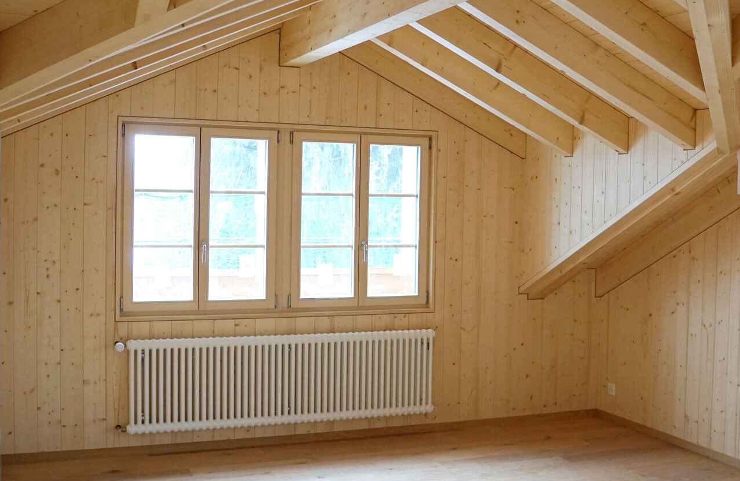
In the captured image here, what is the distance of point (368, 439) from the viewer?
642 cm

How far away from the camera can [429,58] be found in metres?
5.59

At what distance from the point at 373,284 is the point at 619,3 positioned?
10.6 feet

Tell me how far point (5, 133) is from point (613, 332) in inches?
184

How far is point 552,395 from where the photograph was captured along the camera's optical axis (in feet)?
23.1

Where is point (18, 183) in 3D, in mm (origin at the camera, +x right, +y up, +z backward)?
(-2231, 371, -5685)

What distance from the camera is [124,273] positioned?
593cm

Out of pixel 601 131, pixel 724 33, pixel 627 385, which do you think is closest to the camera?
pixel 724 33

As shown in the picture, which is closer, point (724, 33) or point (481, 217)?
point (724, 33)

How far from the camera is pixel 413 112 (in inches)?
256

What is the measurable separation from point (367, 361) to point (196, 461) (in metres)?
1.38

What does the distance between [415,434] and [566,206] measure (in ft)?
6.72

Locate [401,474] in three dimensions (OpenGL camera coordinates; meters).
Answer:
(0.20, -1.49, -5.60)

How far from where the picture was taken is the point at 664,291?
6319mm

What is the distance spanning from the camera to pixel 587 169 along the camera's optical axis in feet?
19.7

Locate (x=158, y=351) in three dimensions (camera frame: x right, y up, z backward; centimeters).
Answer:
(-140, -74, -594)

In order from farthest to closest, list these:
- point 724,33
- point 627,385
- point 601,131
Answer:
point 627,385 > point 601,131 > point 724,33

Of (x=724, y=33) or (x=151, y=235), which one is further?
(x=151, y=235)

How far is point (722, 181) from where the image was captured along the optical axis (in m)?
5.56

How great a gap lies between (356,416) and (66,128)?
2.83 m

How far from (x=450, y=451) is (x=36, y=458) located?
272 centimetres

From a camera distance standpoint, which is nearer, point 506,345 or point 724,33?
point 724,33

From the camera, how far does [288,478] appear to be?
550 centimetres
